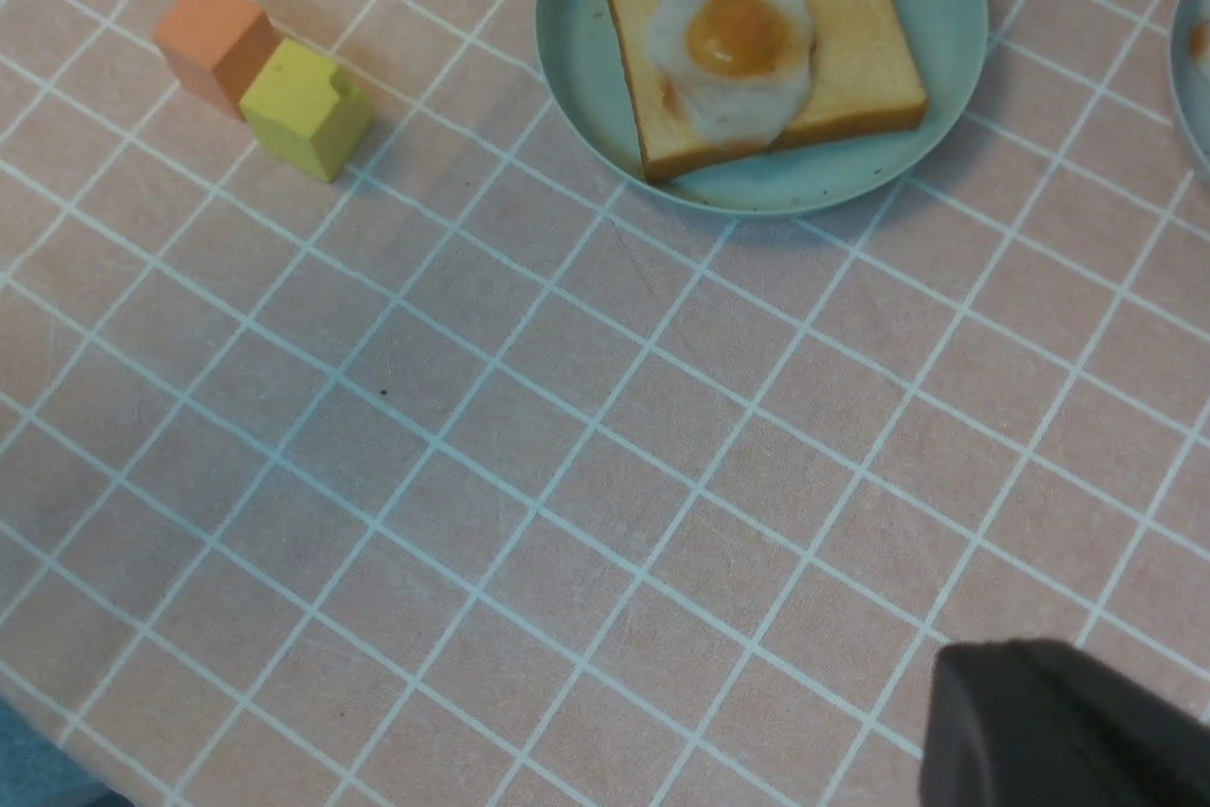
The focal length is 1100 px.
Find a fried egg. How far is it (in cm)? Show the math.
Pixel: (728, 47)
Edge pixels: (663, 74), (810, 74)
Span in pixels = 810 - 663 = 147 px
True span ≈ 5.9 cm
Depth = focal length * true span / span in pixels = 1100 * 5.9 / 147 = 44.1 cm
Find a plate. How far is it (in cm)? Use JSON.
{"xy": [799, 181], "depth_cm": 45.5}
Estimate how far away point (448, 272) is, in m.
0.45
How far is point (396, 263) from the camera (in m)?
0.46
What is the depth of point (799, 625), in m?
0.41
